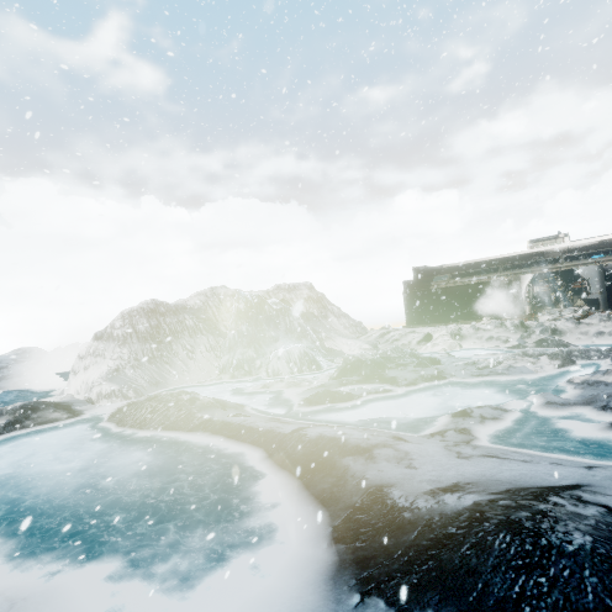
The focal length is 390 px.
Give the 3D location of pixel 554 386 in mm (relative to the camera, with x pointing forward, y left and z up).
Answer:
(12928, -7886, -2622)

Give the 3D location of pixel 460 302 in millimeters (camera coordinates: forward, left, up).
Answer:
(29286, -11166, 121)

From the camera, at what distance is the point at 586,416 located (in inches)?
375

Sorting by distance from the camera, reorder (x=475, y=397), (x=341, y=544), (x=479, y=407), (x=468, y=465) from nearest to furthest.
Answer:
(x=341, y=544) → (x=468, y=465) → (x=479, y=407) → (x=475, y=397)

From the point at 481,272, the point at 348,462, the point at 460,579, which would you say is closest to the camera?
the point at 460,579

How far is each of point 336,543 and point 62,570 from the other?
395cm

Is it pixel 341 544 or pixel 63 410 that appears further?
pixel 63 410

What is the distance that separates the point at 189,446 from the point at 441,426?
6.56 metres

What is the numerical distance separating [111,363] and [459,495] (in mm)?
20109

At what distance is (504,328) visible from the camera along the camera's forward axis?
23.5 meters

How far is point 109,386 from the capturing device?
18263 mm

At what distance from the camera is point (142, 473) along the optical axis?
926 centimetres

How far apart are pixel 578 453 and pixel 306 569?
19.8 ft

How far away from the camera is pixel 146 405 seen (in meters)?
13.4

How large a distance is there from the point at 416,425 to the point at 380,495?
497 cm

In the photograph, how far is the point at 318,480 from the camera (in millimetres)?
6981

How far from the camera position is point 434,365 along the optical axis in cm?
1805

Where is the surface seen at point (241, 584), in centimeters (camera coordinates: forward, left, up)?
(481, 82, -349)

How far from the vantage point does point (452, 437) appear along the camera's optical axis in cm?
850

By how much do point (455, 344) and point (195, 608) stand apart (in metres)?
20.9

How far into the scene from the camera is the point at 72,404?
1746 cm

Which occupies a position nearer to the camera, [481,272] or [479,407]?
[479,407]

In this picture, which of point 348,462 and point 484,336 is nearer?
point 348,462
